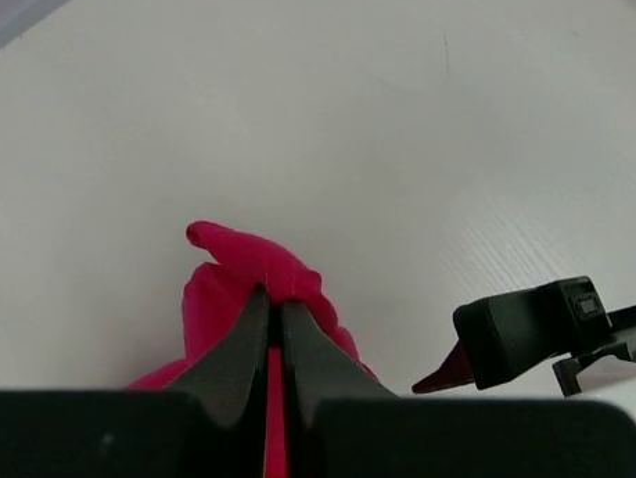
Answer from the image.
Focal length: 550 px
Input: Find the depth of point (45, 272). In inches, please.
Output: Close to 17.6 inches.
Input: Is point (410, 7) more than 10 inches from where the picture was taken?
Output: yes
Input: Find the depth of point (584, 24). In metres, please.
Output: Roughly 0.476 metres.
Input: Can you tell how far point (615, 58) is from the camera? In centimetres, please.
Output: Somewhere near 47.1 centimetres.
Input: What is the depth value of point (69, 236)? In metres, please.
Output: 0.451 metres or so.
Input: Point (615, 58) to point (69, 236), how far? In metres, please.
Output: I get 0.488 metres.
